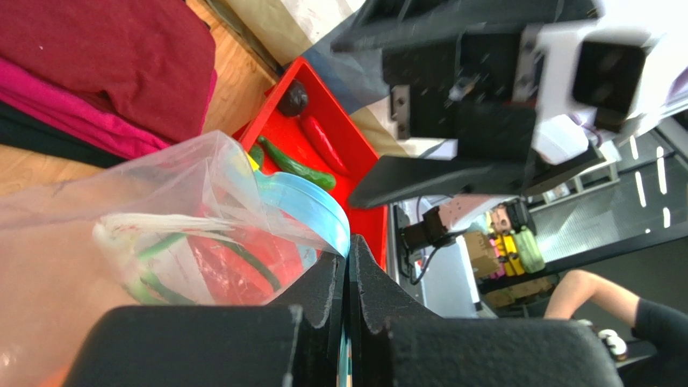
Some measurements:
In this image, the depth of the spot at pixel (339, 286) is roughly 0.091m.
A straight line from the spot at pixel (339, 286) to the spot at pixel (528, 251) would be 4.136m long.
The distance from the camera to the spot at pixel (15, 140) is 0.269m.
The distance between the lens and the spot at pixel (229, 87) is 0.533m.
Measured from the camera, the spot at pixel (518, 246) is 3.798m away.
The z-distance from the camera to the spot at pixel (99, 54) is 0.316m.
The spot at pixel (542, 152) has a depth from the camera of 0.477m.
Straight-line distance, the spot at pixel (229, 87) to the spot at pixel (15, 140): 0.301m.
